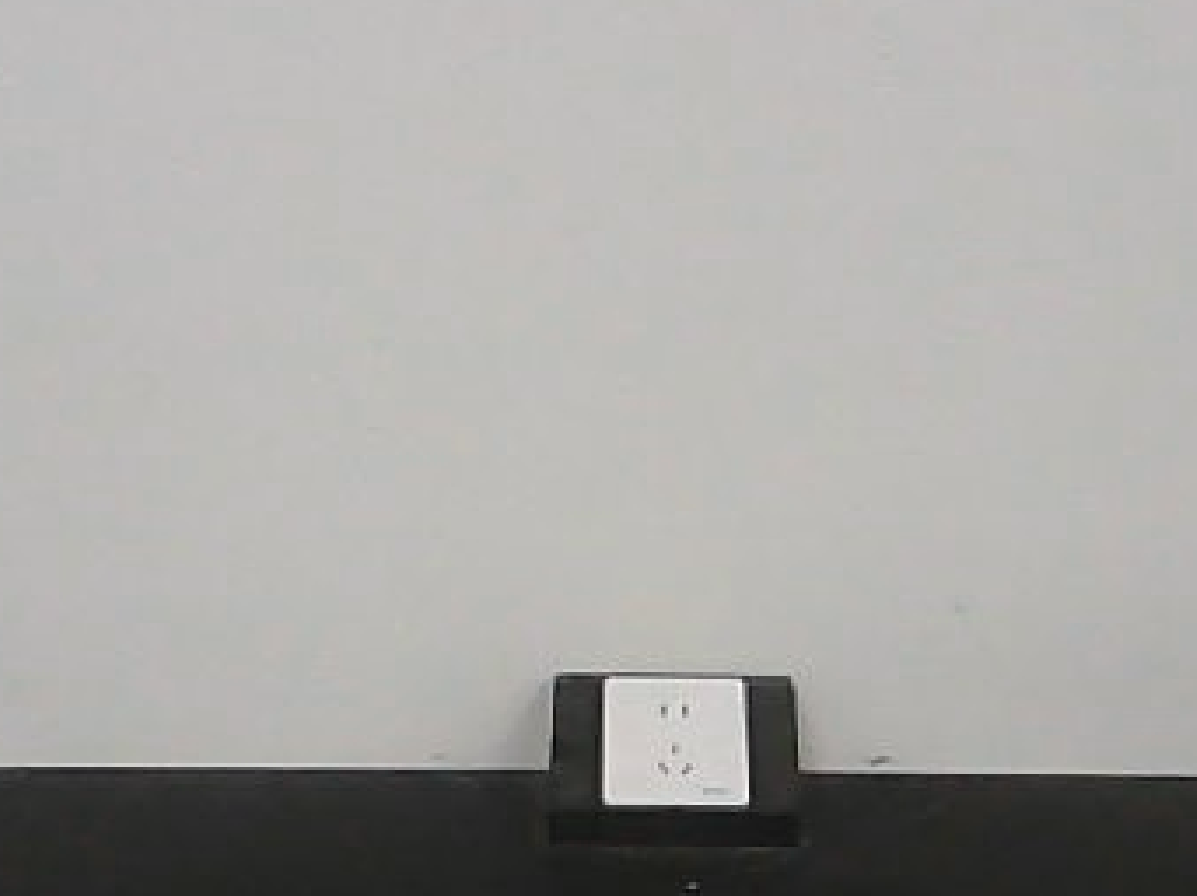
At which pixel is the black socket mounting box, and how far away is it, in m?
(775, 817), 0.990 m
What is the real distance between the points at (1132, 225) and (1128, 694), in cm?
28.7
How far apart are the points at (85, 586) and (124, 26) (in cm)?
32.4
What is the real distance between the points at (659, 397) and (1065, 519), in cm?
25.1
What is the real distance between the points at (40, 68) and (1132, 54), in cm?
58.4
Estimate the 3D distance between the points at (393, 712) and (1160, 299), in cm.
51.8
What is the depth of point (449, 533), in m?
1.017
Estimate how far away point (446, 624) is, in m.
1.043
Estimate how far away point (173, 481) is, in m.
1.001
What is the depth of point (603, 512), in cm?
101.6
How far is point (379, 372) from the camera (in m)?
0.976
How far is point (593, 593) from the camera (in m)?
1.040
